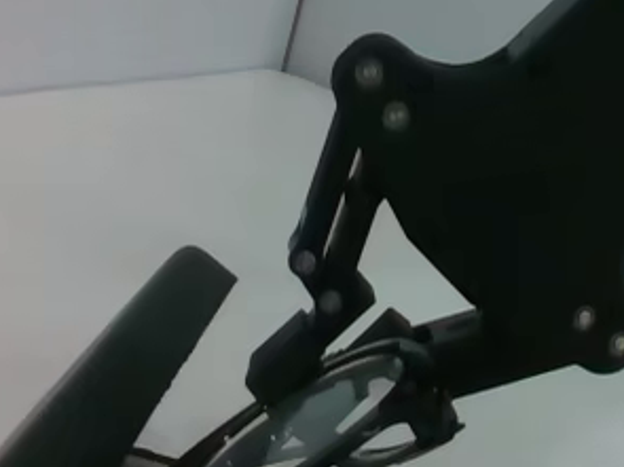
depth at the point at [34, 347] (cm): 44.1
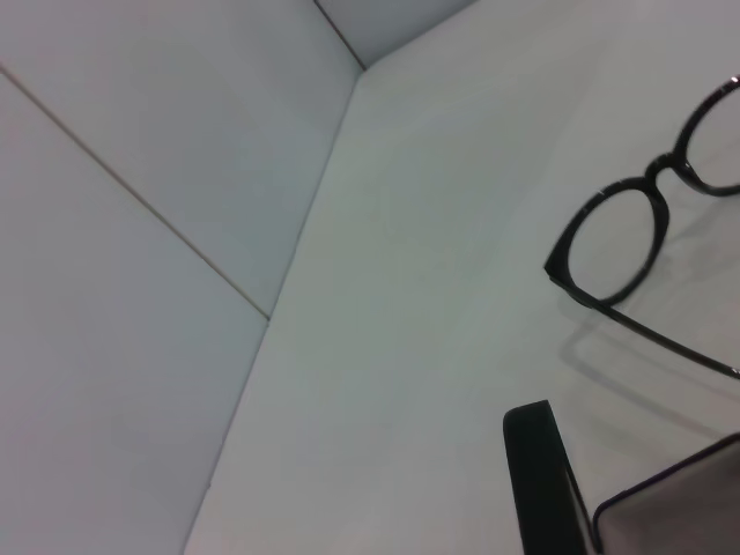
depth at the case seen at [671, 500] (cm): 25.9
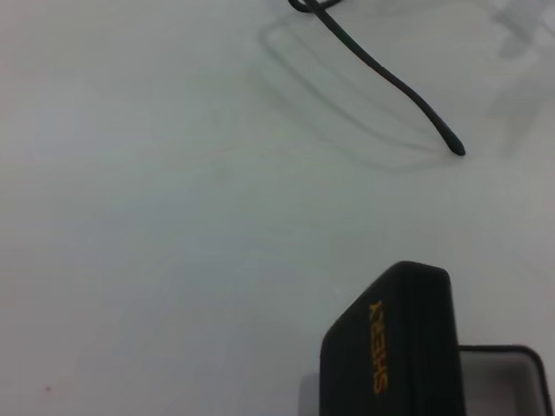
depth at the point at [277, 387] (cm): 27.8
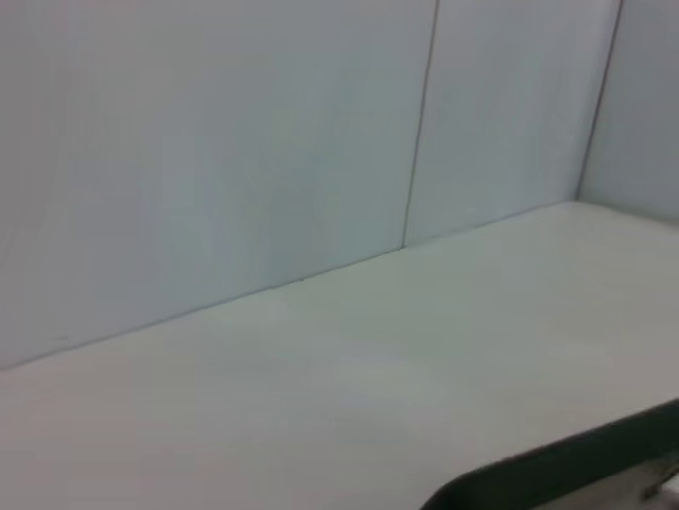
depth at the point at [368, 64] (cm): 49.4
